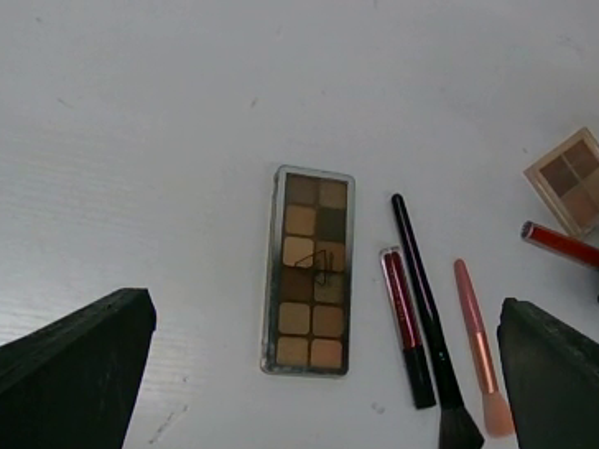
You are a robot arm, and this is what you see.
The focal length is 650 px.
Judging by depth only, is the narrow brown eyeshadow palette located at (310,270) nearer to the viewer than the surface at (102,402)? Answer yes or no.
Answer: no
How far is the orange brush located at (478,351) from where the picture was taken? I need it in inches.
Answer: around 16.3 inches
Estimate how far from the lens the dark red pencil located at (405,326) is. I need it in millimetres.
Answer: around 405 millimetres
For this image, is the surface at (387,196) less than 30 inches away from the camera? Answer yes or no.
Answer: yes
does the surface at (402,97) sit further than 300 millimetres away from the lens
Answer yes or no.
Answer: yes
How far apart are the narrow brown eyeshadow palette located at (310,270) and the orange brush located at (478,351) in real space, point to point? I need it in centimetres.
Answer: around 12.3 centimetres
